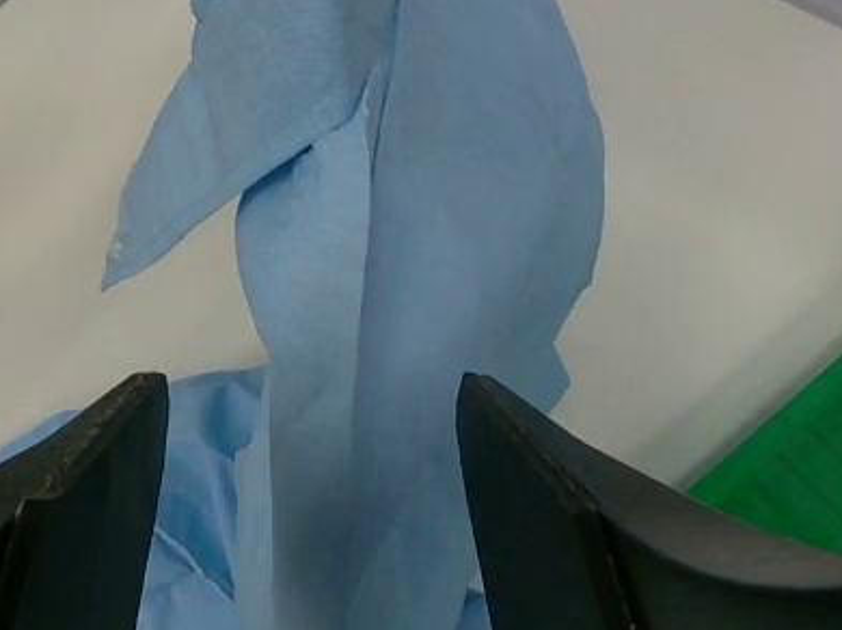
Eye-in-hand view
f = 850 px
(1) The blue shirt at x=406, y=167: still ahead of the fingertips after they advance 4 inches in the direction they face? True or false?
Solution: False
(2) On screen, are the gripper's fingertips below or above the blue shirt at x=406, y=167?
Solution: Below
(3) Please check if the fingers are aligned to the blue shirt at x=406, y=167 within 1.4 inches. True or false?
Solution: True
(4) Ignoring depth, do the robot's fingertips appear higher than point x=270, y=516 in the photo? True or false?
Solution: True
